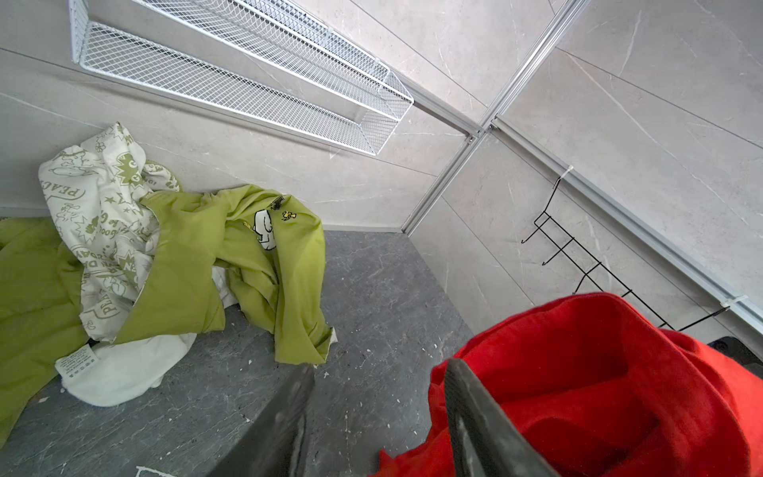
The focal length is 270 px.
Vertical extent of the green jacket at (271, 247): 14.3 centimetres.
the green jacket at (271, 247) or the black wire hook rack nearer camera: The green jacket.
